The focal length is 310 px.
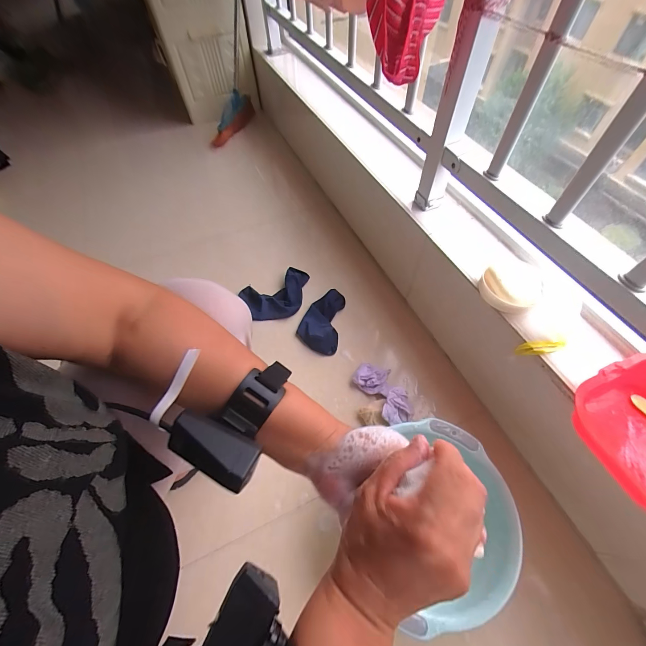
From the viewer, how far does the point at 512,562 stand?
44.6cm

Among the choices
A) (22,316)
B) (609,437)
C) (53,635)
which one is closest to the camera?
(53,635)

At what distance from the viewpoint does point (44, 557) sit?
0.523 feet

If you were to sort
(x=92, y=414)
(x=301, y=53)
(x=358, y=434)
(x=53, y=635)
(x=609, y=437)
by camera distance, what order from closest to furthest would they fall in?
(x=53, y=635)
(x=92, y=414)
(x=358, y=434)
(x=609, y=437)
(x=301, y=53)

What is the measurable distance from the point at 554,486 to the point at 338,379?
0.439 meters

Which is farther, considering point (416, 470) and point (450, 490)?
point (416, 470)

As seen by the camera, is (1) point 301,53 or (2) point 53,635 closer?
(2) point 53,635

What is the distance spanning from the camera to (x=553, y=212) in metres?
0.427

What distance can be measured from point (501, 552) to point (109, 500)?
1.757 ft

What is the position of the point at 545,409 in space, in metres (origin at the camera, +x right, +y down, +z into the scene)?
(0.400, 0.156, 0.550)

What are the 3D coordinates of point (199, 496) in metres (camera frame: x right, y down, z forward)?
(-0.241, 0.339, 0.598)

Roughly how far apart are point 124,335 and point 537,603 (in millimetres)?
783

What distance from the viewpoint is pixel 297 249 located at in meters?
1.118

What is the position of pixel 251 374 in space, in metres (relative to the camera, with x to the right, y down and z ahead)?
(-0.062, 0.044, 0.263)

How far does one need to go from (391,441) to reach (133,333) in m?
0.229

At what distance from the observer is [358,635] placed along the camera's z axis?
0.182 metres

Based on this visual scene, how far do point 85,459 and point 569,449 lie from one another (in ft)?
2.180

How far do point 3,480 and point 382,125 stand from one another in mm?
1045

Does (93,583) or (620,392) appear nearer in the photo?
(93,583)

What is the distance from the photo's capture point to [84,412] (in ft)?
0.686

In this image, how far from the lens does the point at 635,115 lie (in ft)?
1.036

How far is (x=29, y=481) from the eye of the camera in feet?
0.535

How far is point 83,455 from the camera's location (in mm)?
194
